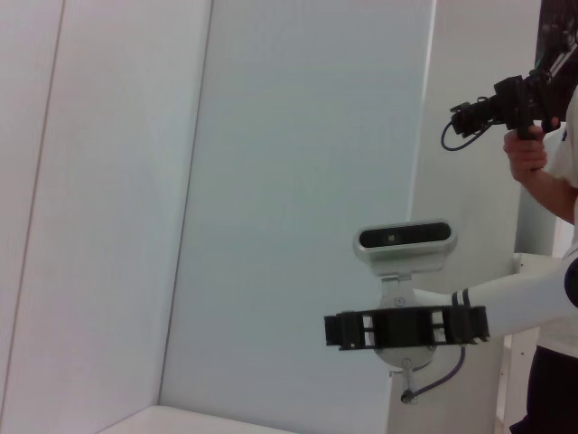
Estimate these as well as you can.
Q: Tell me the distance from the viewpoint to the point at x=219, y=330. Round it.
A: Roughly 92 cm.
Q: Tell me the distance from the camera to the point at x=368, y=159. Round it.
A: Somewhere near 90 cm.
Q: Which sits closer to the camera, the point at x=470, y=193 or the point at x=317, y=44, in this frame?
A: It's the point at x=317, y=44.
